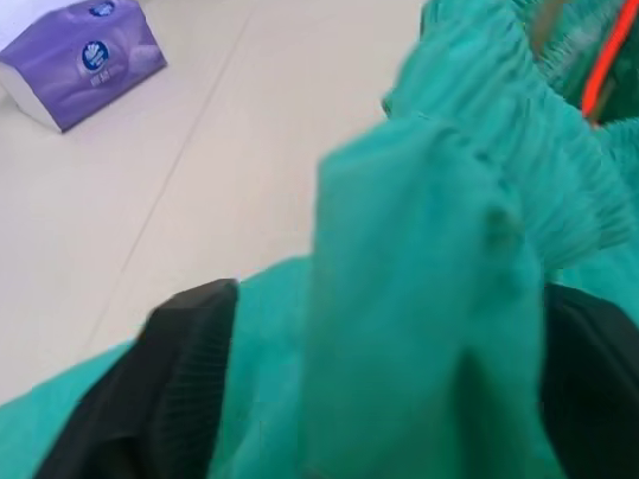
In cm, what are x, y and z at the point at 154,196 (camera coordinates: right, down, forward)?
(-10.8, -2.8, 31.1)

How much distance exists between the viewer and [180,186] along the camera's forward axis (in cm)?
31.2

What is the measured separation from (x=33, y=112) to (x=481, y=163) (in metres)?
0.437

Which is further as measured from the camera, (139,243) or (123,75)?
(123,75)

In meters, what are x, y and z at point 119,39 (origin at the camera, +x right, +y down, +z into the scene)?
(-0.170, -0.170, 0.405)

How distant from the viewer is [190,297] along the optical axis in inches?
3.50

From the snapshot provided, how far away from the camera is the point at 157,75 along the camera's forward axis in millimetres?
435

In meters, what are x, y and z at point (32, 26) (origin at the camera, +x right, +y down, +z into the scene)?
(-0.231, -0.172, 0.386)

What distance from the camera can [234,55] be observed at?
0.429 meters

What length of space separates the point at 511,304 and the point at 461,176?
21 mm

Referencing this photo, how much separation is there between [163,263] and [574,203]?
0.224 m

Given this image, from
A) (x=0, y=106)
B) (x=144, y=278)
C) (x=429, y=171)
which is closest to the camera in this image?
(x=429, y=171)

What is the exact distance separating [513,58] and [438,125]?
0.103 ft

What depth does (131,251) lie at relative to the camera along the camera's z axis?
10.96 inches

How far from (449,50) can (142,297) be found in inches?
8.24

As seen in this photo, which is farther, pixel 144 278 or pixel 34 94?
pixel 34 94

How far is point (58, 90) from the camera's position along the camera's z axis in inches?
15.14

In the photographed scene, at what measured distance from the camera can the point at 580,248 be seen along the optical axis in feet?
0.306

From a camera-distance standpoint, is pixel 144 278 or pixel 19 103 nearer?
pixel 144 278

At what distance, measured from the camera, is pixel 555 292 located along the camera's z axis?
3.00 inches

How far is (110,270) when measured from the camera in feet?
0.892

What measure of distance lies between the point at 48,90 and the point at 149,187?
14.6 cm

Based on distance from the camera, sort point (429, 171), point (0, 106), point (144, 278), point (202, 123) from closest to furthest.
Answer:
point (429, 171) → point (144, 278) → point (202, 123) → point (0, 106)
